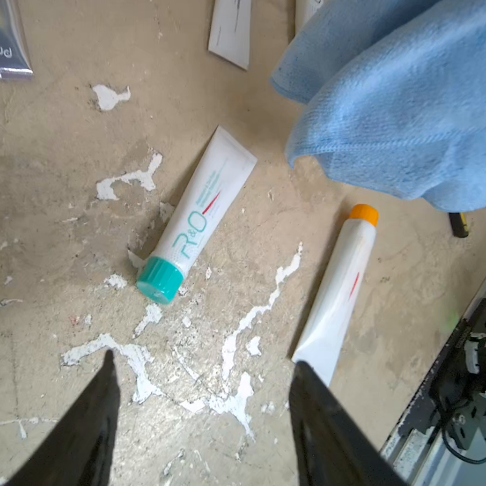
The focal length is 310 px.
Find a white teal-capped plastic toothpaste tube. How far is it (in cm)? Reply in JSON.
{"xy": [227, 163], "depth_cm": 28.2}
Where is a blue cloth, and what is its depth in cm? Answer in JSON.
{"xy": [426, 73], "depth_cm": 15.8}
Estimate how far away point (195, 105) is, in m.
0.294
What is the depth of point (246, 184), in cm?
30.2
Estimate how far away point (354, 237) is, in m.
0.320
